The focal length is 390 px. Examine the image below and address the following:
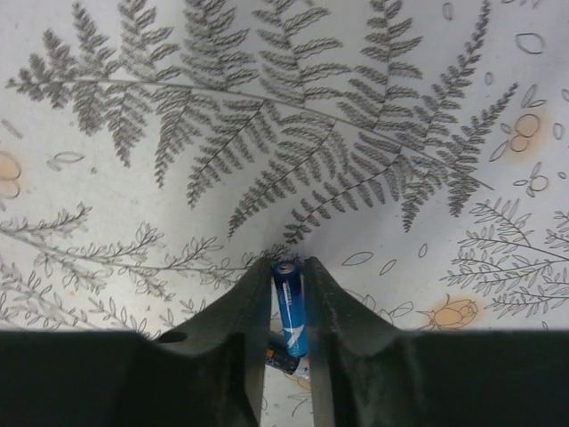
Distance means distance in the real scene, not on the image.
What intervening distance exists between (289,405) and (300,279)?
0.078 m

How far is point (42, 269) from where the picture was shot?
14.5cm

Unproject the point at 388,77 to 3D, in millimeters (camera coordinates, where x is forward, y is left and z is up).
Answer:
(122, -33, 43)

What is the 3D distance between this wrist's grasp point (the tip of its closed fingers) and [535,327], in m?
0.122

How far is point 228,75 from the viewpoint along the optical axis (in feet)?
0.389

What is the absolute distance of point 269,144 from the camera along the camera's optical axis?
0.129 metres

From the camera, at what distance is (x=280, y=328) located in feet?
0.537

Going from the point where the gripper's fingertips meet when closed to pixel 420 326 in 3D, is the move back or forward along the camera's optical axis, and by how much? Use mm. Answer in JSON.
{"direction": "forward", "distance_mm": 20}

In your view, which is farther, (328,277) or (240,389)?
(328,277)

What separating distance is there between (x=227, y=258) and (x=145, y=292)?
36 mm

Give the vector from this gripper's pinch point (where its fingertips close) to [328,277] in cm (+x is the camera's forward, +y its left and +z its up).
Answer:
(-3.1, -1.3, 0.0)

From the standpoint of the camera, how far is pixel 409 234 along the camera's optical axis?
0.485 ft

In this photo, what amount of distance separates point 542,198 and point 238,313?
125 mm

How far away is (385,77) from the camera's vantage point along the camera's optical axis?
12.2 cm

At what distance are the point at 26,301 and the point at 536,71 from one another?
20.3cm

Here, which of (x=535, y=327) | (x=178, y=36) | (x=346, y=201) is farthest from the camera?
(x=535, y=327)

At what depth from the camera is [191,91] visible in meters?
0.120

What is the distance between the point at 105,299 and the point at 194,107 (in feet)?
0.281

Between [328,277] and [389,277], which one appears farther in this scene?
[389,277]

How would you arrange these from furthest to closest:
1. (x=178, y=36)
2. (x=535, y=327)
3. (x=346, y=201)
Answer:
(x=535, y=327) > (x=346, y=201) > (x=178, y=36)

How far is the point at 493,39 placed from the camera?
11.8cm

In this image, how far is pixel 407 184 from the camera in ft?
0.453

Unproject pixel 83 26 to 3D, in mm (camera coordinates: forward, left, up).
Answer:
(111, 58, 54)

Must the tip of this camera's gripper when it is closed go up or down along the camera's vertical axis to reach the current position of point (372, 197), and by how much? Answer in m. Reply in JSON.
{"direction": "up", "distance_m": 0.026}

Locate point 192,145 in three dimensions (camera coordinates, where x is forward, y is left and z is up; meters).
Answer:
(0.128, 0.030, 0.022)

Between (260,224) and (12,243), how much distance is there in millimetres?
91

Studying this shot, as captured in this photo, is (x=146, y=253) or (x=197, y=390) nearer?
(x=197, y=390)
